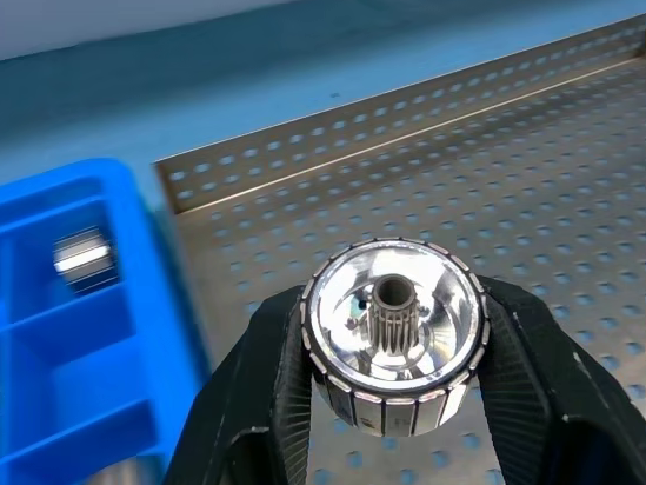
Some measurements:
Q: Quick one: depth of point (574, 264), in meters? Roughly is fine.
A: About 0.24m
Q: Distance of point (614, 320) from the lens, in meters? Roughly is fine.
A: About 0.22m
Q: Next, the distance between point (614, 320) and point (460, 134). [meters] Roughly is fine.
A: About 0.16m
